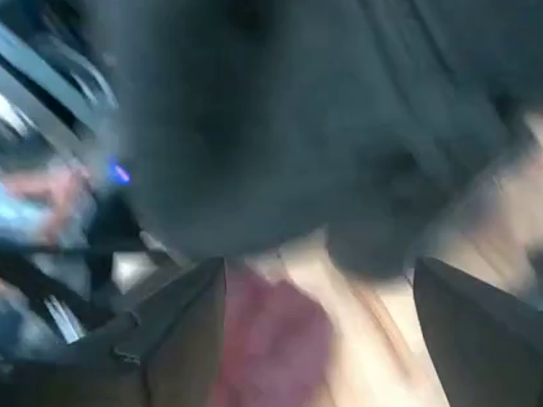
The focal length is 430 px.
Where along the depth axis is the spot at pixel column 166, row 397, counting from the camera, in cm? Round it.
Maybe 7 cm.
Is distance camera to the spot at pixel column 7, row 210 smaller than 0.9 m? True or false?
false
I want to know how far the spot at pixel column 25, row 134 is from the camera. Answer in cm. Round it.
432 cm or so.
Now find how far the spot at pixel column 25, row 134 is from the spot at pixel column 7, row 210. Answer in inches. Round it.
Best guess: 129 in.
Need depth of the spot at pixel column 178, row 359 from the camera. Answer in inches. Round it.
It's about 3 in away.
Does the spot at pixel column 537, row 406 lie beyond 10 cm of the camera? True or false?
false
